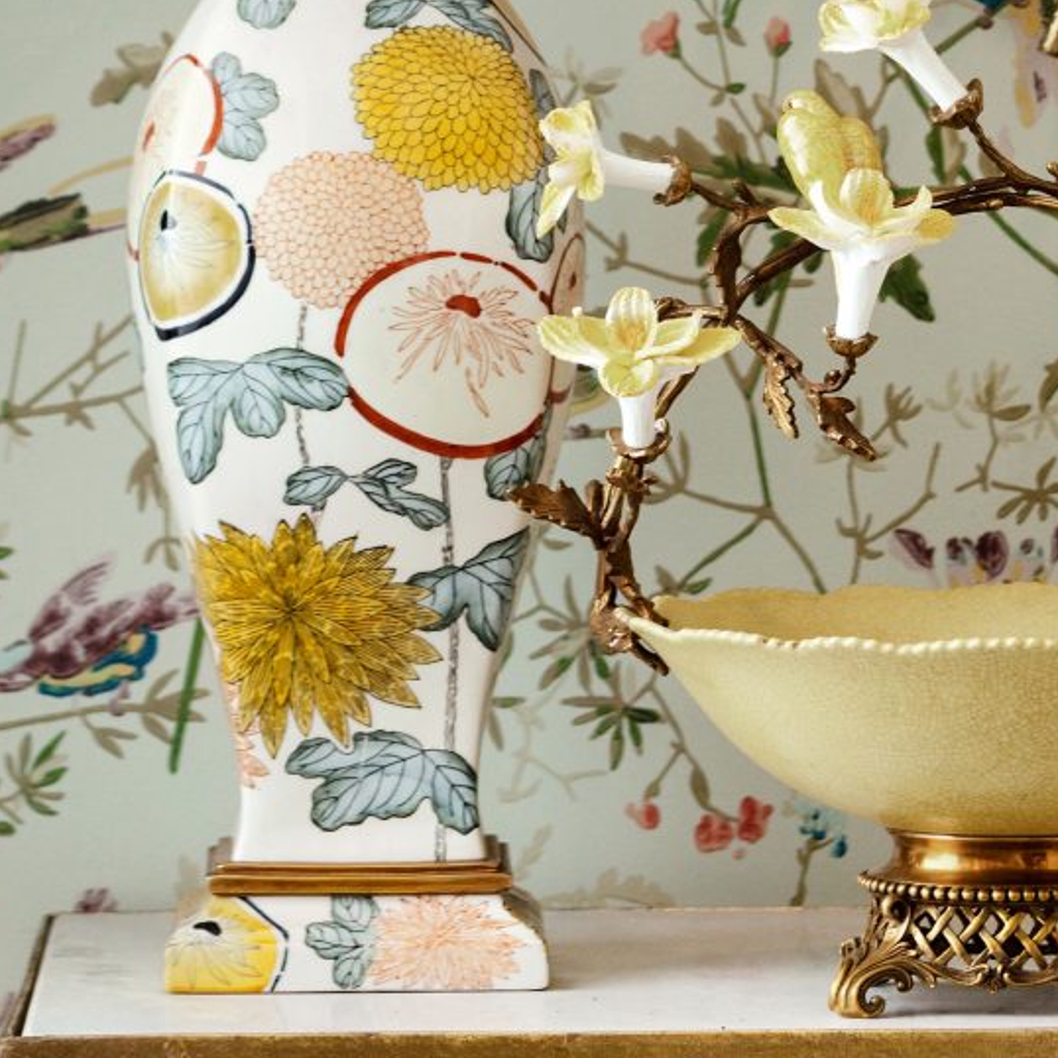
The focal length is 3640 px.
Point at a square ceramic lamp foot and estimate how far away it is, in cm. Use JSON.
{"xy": [358, 929], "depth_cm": 141.7}
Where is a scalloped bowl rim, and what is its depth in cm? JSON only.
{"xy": [1009, 640], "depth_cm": 133.4}
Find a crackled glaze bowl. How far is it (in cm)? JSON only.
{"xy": [1001, 695], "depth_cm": 133.6}
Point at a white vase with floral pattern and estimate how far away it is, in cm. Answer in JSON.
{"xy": [354, 411], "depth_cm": 140.9}
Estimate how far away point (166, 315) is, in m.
1.42
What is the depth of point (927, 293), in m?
1.70
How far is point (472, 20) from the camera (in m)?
1.44
